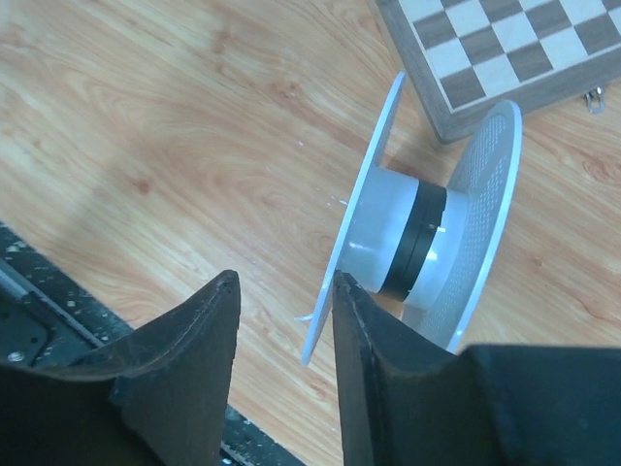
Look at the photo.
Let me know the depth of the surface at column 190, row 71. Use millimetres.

420

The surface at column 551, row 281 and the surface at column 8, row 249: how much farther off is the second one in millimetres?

59

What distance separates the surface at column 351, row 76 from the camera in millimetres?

404

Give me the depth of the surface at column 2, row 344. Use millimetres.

390

